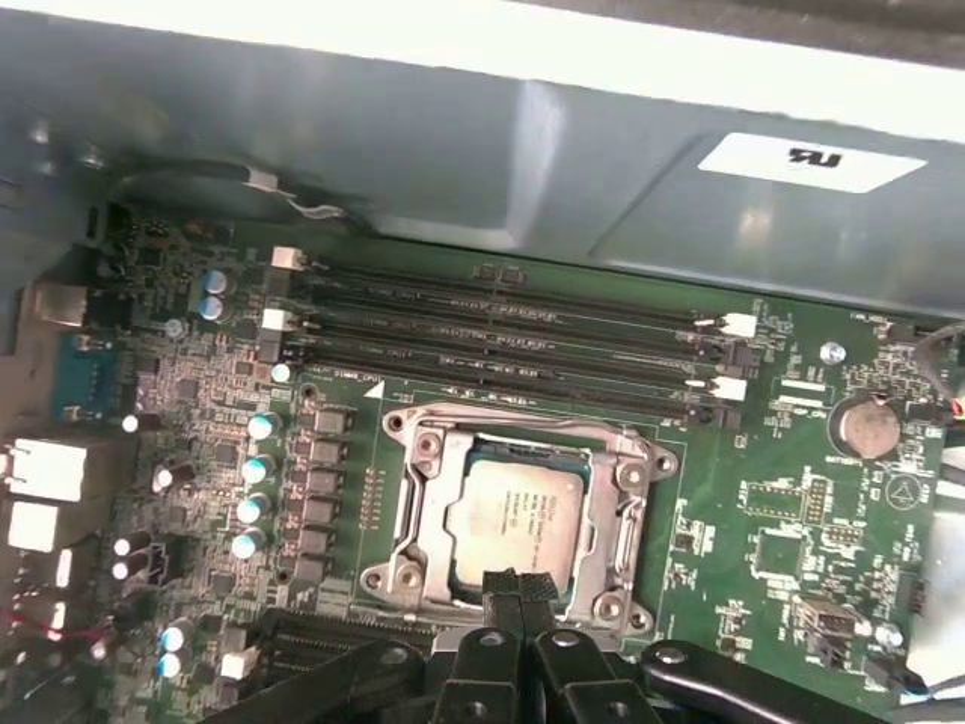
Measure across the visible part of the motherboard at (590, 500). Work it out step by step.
Real span ~ 28.5 cm
Endpoints: (137, 467), (927, 525)
Span in the image = sqrt((927 - 137)**2 + (525 - 467)**2) = 792 px
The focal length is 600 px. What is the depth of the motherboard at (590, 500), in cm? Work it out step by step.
Distance from the camera = focal length * real span / span in the image = 600 * 28.5 / 792 = 21.6 cm
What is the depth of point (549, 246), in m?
0.191
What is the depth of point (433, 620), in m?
0.211
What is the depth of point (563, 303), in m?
0.210
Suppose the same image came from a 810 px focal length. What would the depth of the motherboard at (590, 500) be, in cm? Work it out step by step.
Distance from the camera = focal length * real span / span in the image = 810 * 28.5 / 792 = 29.1 cm
